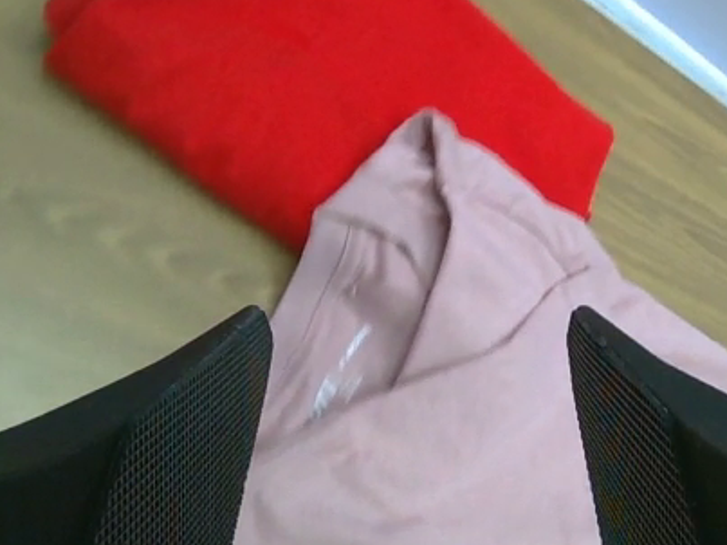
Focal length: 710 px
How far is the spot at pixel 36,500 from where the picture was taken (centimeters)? about 7.1 centimeters
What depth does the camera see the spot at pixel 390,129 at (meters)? about 0.369 meters
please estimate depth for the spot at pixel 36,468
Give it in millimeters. about 73 millimeters
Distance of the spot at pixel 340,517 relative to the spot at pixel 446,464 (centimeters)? about 5.9 centimeters
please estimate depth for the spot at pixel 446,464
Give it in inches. about 13.9 inches
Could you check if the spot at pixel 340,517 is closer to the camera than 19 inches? yep
